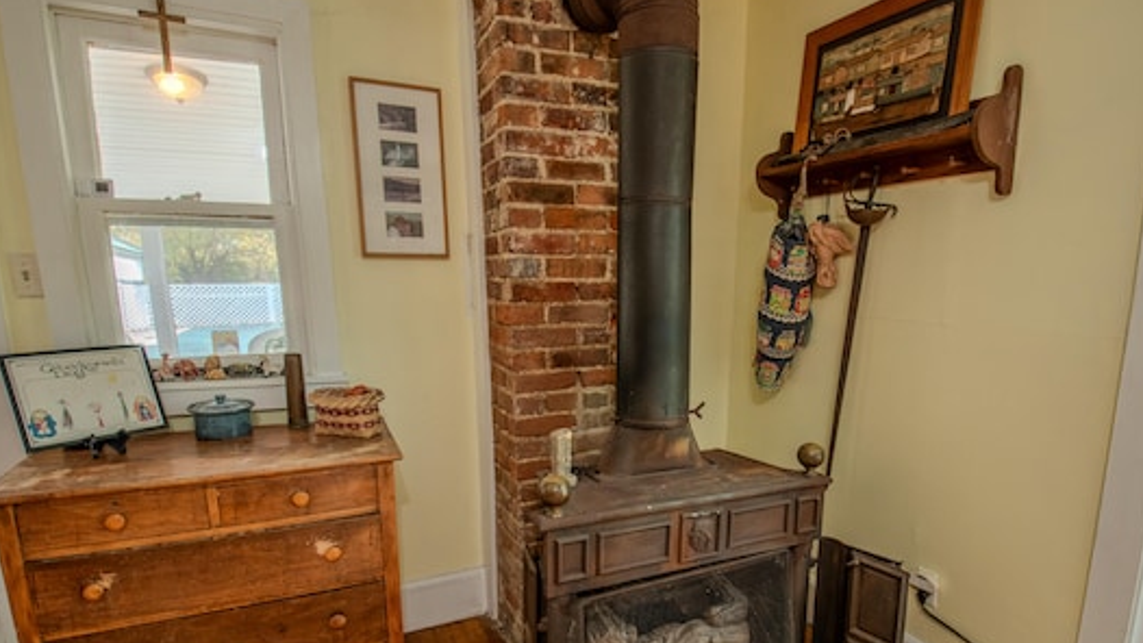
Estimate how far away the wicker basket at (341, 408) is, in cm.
176.8
